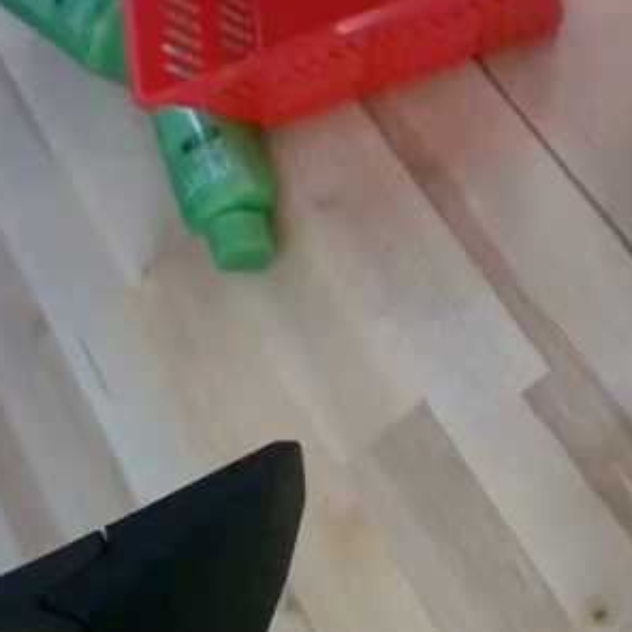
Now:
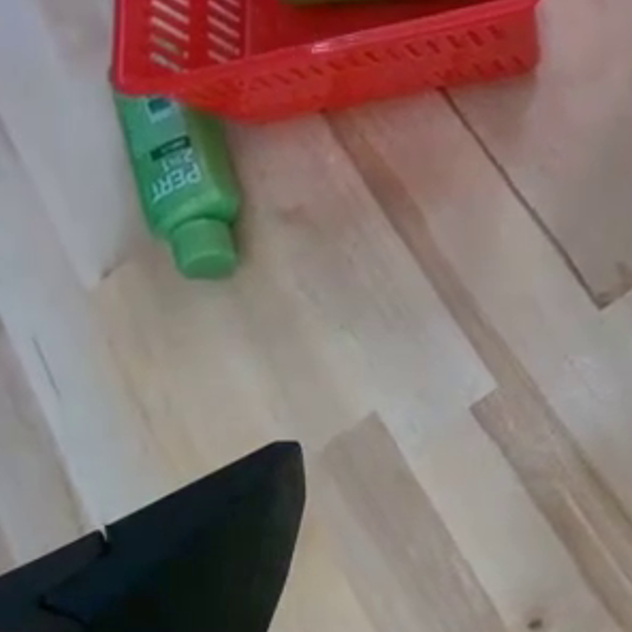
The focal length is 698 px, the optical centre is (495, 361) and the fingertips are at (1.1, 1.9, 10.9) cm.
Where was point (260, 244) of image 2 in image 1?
[296, 232]
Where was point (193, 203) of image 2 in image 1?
[226, 196]
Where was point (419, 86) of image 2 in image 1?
[450, 57]
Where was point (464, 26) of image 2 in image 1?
out of view
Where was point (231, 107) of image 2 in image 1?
[251, 108]
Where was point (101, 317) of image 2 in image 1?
[144, 314]
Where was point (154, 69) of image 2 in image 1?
[170, 78]
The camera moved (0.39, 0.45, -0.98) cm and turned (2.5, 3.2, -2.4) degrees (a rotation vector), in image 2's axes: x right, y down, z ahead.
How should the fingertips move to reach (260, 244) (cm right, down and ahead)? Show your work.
In image 1: (296, 232)
Lens distortion: small
With the camera's turn undone = (296, 232) rotated by (-2.5, -3.2, 2.4) degrees = (260, 252)
Disparity in y = 252 - 244 = 8 px, too small to triangulate
Depth ~ 27.8 cm
Right of the camera = (x - centre x) * depth / focal length = (260 - 495) * 27.8 / 698 = -9.4 cm
Down from the camera = (y - centre y) * depth / focal length = (244 - 361) * 27.8 / 698 = -4.7 cm
From the fingertips = (right, down, depth) - fingertips = (-9.4, -4.7, 27.8) - (1.1, 1.9, 10.9) = (-10.5, -6.6, 16.9) cm
Between the fingers? no
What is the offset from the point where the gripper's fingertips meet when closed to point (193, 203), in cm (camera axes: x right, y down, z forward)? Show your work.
In image 1: (226, 196)
Lens distortion: small
With the camera's turn undone = (226, 196) rotated by (-2.5, -3.2, 2.4) degrees = (190, 212)
Disparity in y = 212 - 203 = 9 px, too small to triangulate
Depth ~ 26.1 cm
Right of the camera = (x - centre x) * depth / focal length = (193 - 495) * 26.1 / 698 = -11.3 cm
Down from the camera = (y - centre y) * depth / focal length = (203 - 361) * 26.1 / 698 = -5.9 cm
From the fingertips = (right, down, depth) - fingertips = (-11.3, -5.9, 26.1) - (1.1, 1.9, 10.9) = (-12.4, -7.8, 15.2) cm
Between the fingers? no
